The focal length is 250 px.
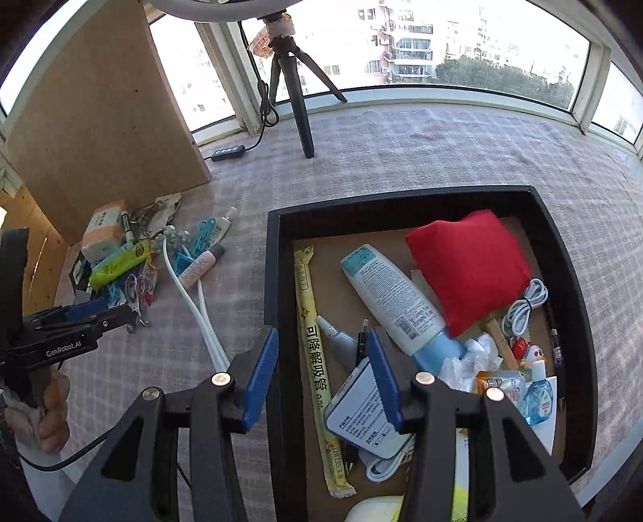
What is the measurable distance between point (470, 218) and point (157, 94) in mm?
428

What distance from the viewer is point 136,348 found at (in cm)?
25.2

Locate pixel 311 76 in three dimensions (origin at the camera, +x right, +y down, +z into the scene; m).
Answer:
(-0.019, -0.349, 0.353)

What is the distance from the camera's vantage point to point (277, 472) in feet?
0.450

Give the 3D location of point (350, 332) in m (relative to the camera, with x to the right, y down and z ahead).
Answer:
(0.026, 0.060, 0.220)

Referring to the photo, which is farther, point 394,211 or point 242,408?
point 394,211

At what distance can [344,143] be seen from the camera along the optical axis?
13.46 inches

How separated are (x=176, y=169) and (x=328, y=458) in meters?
0.437

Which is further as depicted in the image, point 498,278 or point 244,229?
point 244,229

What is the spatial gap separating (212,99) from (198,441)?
523 mm

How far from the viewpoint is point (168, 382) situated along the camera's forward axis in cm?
22.7

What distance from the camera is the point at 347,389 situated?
0.159m

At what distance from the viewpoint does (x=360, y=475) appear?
0.519 feet

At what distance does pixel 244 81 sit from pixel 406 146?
287 millimetres

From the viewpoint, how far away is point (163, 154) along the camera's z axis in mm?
304

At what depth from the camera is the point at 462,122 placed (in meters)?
0.335

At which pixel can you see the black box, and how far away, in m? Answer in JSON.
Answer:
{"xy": [277, 281], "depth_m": 0.208}

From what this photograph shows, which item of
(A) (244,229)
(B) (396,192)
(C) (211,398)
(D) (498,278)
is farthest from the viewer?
(A) (244,229)
